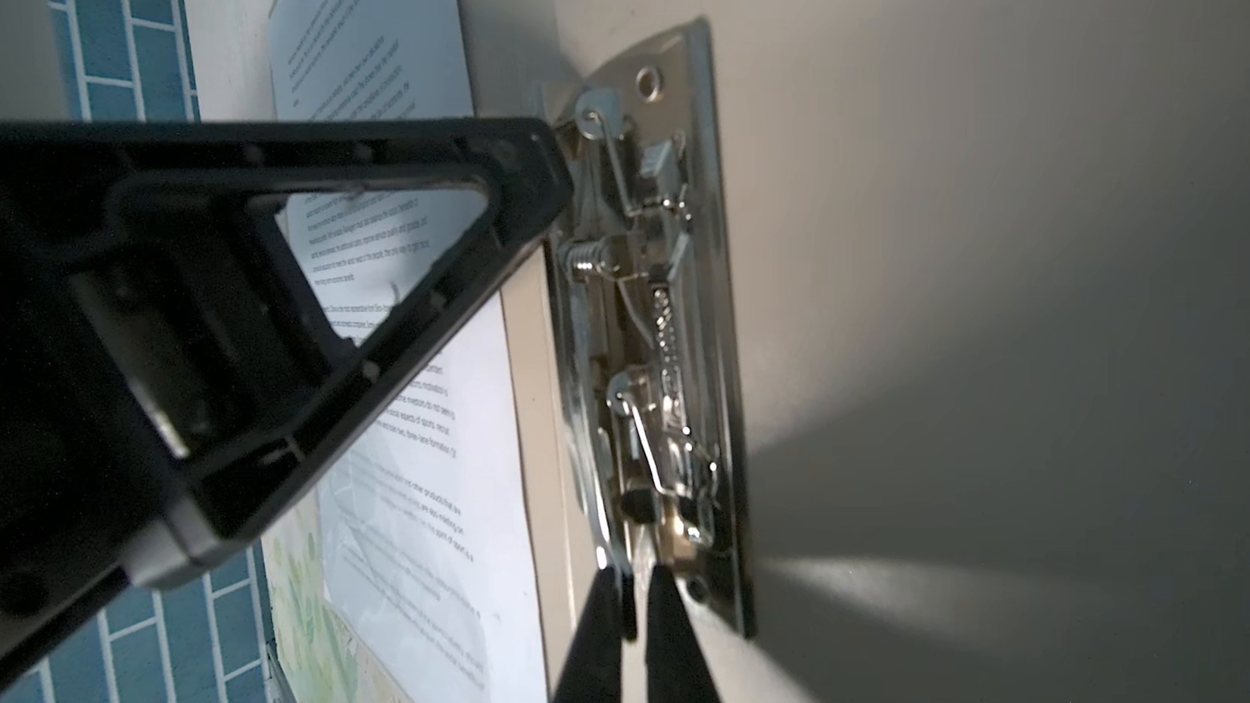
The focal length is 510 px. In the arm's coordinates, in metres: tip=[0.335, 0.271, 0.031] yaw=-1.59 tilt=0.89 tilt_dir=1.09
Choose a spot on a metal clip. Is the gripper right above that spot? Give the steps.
Metal clip: pixel (644, 296)
Where the gripper would land: (651, 572)
Error right in the picture ≈ -0.001 m
Error up in the picture ≈ 0.051 m
Picture right, in the arm's axes = (cos(yaw), sin(yaw)) = (cos(-1.59), sin(-1.59)) = (-0.019, -1.000)
Picture up, in the arm's axes = (-sin(yaw), cos(yaw)) = (1.000, -0.019)
Move = error right × picture right + error up × picture up = -0.001 × (-0.019, -1.000) + 0.051 × (1.000, -0.019) = (0.051, 0.000) m
Goal = tip + move = (0.335, 0.271) + (0.051, 0.000) = (0.386, 0.271) m
Length of the move = √(0.051² + 0.000²) = 0.051 m
Lined up (within 0.02 m)? 0.051 ≥ 0.02, so no
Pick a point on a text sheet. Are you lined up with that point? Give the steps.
Text sheet: pixel (393, 60)
Where the gripper would land: (651, 572)
Error right in the picture ≈ -0.113 m
Error up in the picture ≈ 0.115 m
Picture right, in the arm's axes = (cos(yaw), sin(yaw)) = (cos(-1.59), sin(-1.59)) = (-0.019, -1.000)
Picture up, in the arm's axes = (-sin(yaw), cos(yaw)) = (1.000, -0.019)
Move = error right × picture right + error up × picture up = -0.113 × (-0.019, -1.000) + 0.115 × (1.000, -0.019) = (0.117, 0.111) m
Goal = tip + move = (0.335, 0.271) + (0.117, 0.111) = (0.452, 0.382) m
Length of the move = √(0.117² + 0.111²) = 0.161 m
Lined up (within 0.02 m)? 0.161 ≥ 0.02, so no
